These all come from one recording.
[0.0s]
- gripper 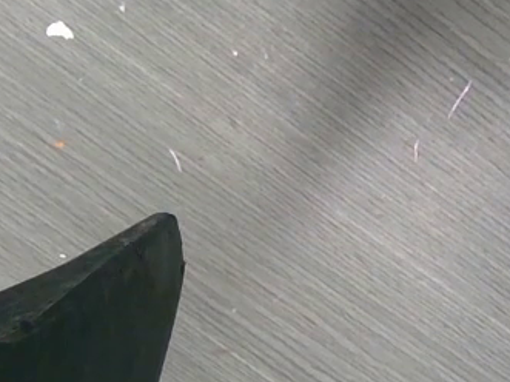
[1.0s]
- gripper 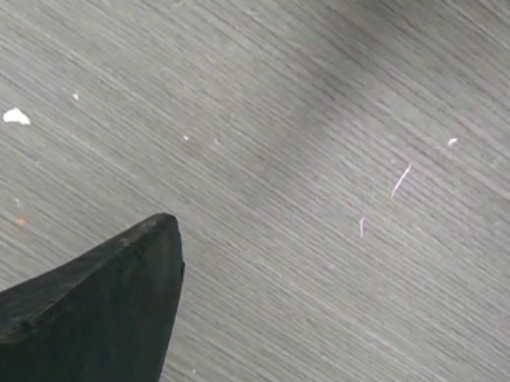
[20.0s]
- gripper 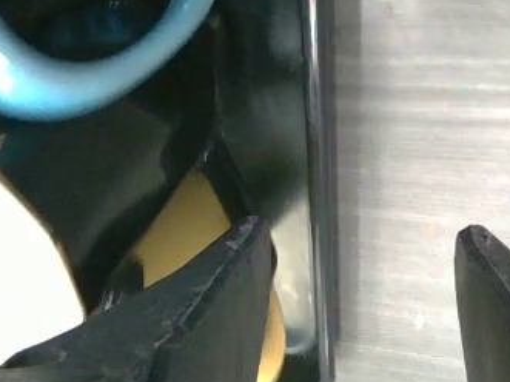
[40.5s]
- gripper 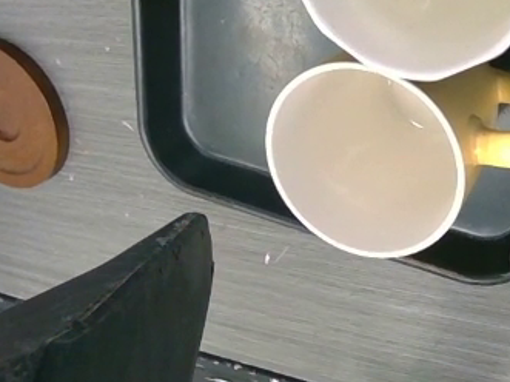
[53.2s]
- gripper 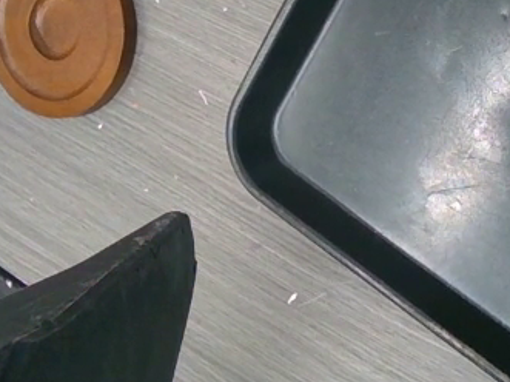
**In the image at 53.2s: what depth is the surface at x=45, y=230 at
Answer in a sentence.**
The surface at x=45, y=230 sits about 466 mm away.

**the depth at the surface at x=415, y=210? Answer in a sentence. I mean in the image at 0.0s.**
The surface at x=415, y=210 sits about 260 mm away.

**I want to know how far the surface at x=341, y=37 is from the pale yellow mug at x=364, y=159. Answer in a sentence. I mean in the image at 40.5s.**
I get 79 mm.

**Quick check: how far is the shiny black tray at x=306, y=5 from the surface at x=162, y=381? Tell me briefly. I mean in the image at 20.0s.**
Just about 157 mm.

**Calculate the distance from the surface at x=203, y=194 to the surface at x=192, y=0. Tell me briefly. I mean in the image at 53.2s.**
Best guess: 111 mm.

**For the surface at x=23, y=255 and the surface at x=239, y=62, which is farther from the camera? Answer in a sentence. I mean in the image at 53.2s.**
The more distant is the surface at x=23, y=255.

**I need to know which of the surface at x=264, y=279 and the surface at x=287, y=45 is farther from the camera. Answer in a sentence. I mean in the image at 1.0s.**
That would be the surface at x=264, y=279.

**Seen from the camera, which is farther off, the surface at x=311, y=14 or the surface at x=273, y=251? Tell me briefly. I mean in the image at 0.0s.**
Looks like the surface at x=273, y=251.

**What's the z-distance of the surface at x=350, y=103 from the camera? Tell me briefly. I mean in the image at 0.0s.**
About 250 mm from the camera.

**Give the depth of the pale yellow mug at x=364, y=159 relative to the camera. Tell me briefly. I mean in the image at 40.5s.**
About 286 mm from the camera.

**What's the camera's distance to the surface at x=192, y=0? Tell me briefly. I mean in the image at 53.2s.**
About 380 mm.

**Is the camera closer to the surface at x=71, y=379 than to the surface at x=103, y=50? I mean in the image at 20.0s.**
yes

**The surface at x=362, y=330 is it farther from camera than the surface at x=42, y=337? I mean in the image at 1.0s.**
yes

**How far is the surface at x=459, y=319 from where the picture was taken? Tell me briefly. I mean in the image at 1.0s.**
277 mm.

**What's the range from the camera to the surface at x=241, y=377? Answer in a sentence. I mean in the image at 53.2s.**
The surface at x=241, y=377 sits about 409 mm away.

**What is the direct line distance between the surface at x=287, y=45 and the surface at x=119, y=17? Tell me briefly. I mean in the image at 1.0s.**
Straight line: 63 mm.

